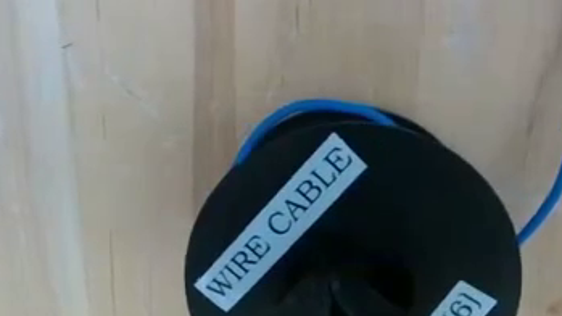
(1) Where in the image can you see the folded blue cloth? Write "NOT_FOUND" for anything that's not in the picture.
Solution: NOT_FOUND
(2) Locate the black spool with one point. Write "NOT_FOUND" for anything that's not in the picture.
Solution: (356,249)
